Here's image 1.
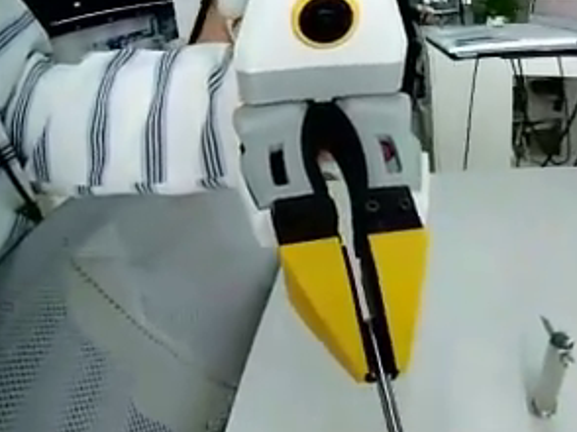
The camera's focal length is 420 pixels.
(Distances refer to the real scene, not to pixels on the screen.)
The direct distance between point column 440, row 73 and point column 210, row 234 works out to 1.710 meters.
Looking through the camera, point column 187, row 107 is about 0.260 meters away.
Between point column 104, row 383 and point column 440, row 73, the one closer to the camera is point column 104, row 383.
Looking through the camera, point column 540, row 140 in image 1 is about 2.178 meters away.
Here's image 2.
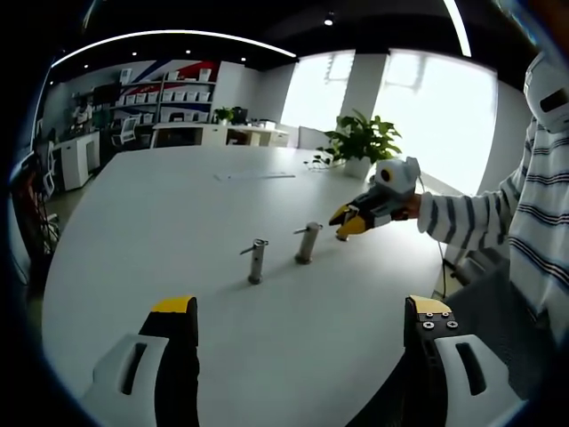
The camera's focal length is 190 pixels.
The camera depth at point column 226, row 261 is 0.251 meters.
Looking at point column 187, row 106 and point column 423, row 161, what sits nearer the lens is point column 423, row 161.
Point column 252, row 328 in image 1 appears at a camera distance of 0.368 meters.
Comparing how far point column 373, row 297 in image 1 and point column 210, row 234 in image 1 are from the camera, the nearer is point column 373, row 297 in image 1.
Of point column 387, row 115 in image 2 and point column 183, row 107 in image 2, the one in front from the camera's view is point column 387, row 115 in image 2.
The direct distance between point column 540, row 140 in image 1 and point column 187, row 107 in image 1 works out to 2.519 meters.
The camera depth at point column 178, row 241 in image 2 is 0.254 meters.
